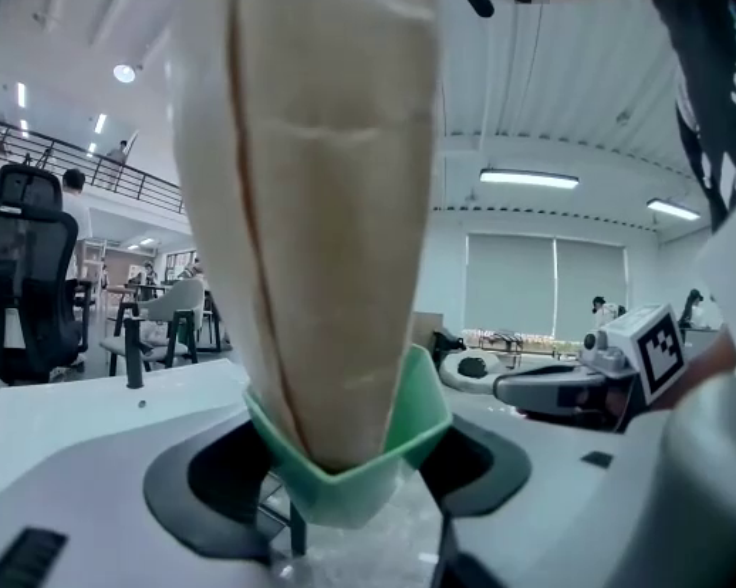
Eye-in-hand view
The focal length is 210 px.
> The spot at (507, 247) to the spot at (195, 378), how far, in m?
4.48
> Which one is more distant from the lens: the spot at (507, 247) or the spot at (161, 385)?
spot at (507, 247)
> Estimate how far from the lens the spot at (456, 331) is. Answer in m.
3.72
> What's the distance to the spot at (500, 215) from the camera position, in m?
3.56
